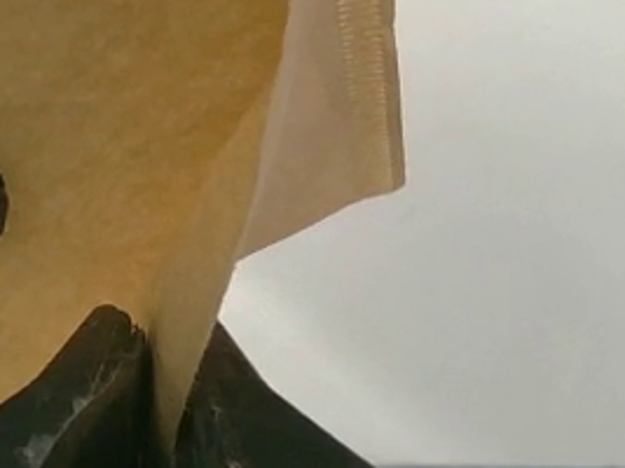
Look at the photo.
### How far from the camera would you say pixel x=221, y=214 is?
0.118 meters

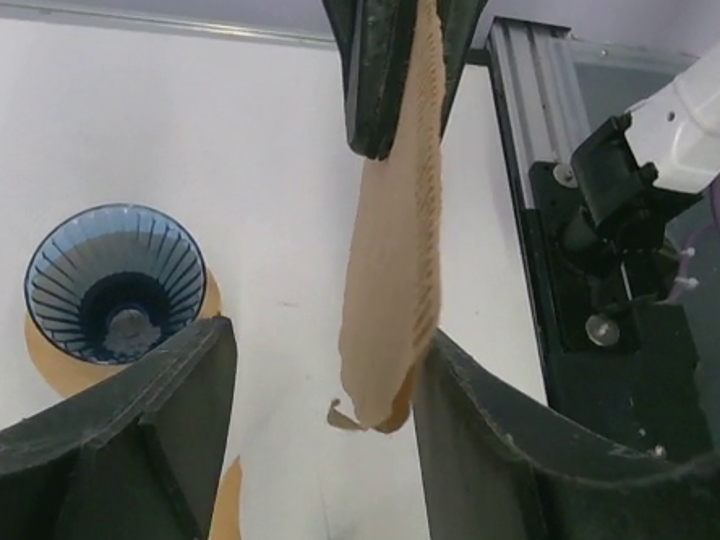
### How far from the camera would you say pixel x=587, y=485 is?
0.044 meters

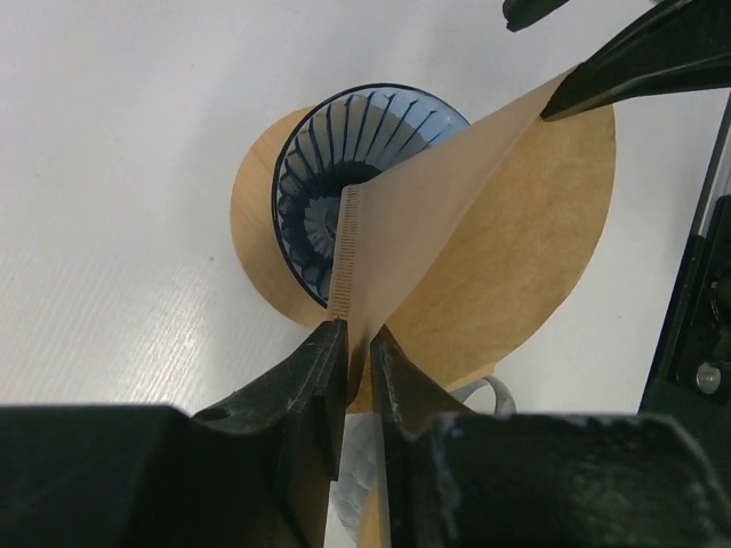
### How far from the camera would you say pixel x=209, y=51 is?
0.299 meters

